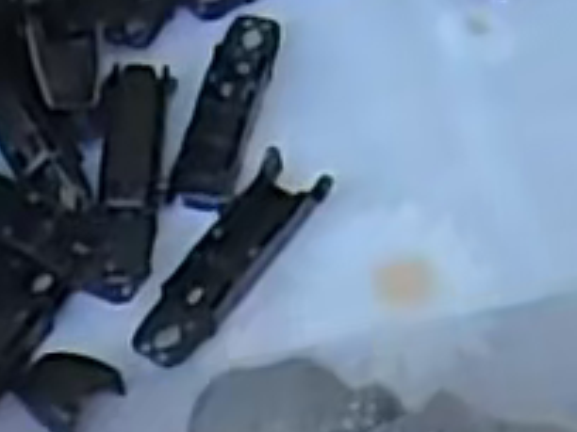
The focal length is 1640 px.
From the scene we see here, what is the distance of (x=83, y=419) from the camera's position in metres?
0.37

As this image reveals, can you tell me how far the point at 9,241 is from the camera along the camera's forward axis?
1.268 ft

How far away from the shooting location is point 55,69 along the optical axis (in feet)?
1.34

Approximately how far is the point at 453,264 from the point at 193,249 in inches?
2.50

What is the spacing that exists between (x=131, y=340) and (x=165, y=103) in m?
0.07

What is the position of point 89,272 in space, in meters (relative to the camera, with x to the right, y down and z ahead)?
(-0.047, 0.013, 0.385)

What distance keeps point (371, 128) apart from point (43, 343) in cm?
10.3

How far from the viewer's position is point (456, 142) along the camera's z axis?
1.386 feet

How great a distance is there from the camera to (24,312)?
0.38 metres

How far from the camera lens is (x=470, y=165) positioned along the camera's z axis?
418 mm

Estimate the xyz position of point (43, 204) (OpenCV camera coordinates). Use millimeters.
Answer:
(-59, -3, 394)

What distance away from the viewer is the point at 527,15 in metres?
0.45

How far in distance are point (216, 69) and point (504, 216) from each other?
0.08m

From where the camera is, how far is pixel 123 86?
418mm

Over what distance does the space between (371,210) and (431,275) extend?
2.3 cm

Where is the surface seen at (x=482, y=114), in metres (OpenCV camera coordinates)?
(0.050, -0.026, 0.430)

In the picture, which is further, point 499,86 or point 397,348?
point 499,86

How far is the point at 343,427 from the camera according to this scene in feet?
0.88

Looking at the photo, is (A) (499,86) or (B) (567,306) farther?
(A) (499,86)

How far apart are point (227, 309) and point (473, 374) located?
0.06 metres
